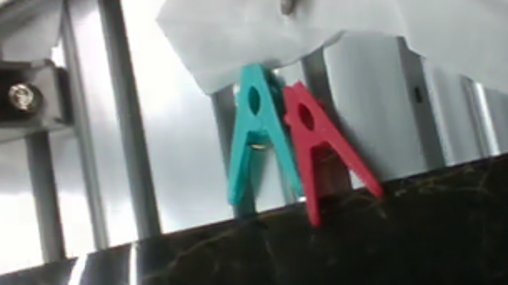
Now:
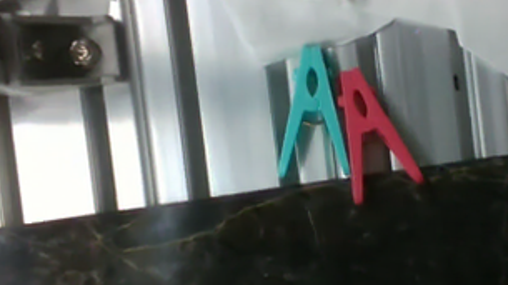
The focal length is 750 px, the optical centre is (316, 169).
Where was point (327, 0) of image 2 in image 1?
[267, 20]
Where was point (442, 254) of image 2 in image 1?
[417, 276]
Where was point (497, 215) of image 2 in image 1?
[474, 227]
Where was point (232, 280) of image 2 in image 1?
out of view
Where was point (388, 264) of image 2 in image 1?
out of view
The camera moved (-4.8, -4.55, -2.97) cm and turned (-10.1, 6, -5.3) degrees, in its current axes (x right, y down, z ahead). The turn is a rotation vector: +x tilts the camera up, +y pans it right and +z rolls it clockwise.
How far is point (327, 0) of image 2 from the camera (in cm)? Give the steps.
Same point in image 1: (267, 20)
Lens distortion: small
With the camera's turn undone = (267, 20) rotated by (10.1, -6, 5.3) degrees = (204, -135)
Disparity in y = -135 − 0 = -135 px
Pixels from centre = -135 − 169 = -304 px
Depth = (focal length × move down − pixels from centre × move ahead) / disparity = (750 × (-4.55) − (-304) × (-2.97)) / (-135) = (-3412.5 − 902.88) / (-135) = -4315.38 / (-135) = 32.0 cm
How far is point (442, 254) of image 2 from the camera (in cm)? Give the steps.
Same point in image 1: (417, 276)
Lens distortion: small
With the camera's turn undone = (417, 276) rotated by (10.1, -6, 5.3) degrees = (333, 148)
Disparity in x = 333 − 442 = -109 px
Pixels from centre = 333 − 316 = 17 px
Depth = (focal length × move right − pixels from centre × move ahead) / disparity = (750 × (-4.8) − 17 × (-2.97)) / (-109) = (-3600 − (-50.49)) / (-109) = -3549.51 / (-109) = 32.6 cm
